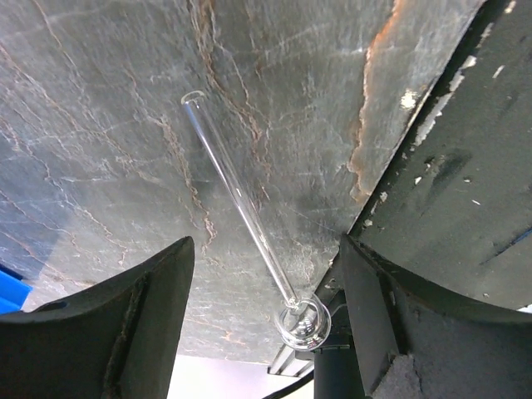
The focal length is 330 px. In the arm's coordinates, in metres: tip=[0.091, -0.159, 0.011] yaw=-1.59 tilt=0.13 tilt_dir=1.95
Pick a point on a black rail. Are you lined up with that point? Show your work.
Black rail: at (465, 191)
Spot straight below the gripper: (268, 231)
Error right in the picture ≈ 0.071 m
Error up in the picture ≈ 0.041 m
Picture right, in the arm's axes = (cos(yaw), sin(yaw)) = (cos(-1.59), sin(-1.59)) = (-0.019, -1.000)
Picture up, in the arm's axes = (-sin(yaw), cos(yaw)) = (1.000, -0.019)
Move = error right × picture right + error up × picture up = 0.071 × (-0.019, -1.000) + 0.041 × (1.000, -0.019) = (0.040, -0.072) m
Goal = tip + move = (0.091, -0.159) + (0.040, -0.072) = (0.131, -0.231) m
Distance to move = √(0.040² + (-0.072)²) = 0.082 m
Lined up (within 0.02 m)? 0.082 ≥ 0.02, so no
